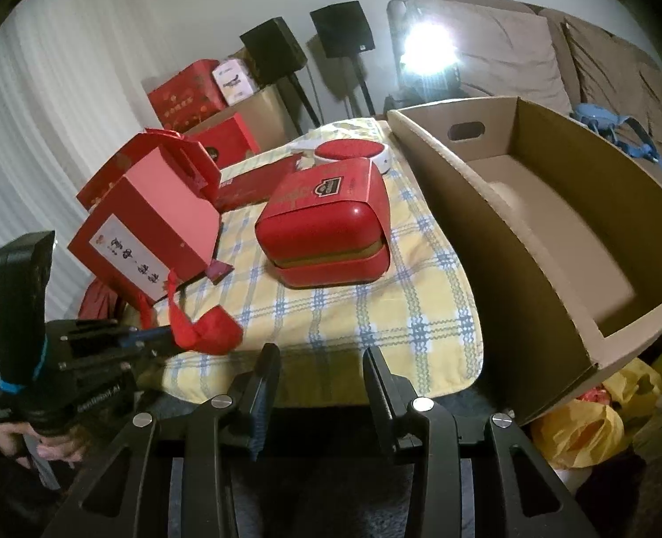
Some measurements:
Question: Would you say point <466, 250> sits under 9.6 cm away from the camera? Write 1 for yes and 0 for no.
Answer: 0

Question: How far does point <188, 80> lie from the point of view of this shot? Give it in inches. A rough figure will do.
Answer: Looks like 24 in.

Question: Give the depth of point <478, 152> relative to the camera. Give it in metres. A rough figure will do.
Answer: Around 0.36 m.

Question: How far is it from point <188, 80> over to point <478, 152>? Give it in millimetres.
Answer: About 830 mm.

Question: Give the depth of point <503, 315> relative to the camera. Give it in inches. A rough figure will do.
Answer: About 5 in.

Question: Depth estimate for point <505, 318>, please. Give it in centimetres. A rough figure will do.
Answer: It's 13 cm away.

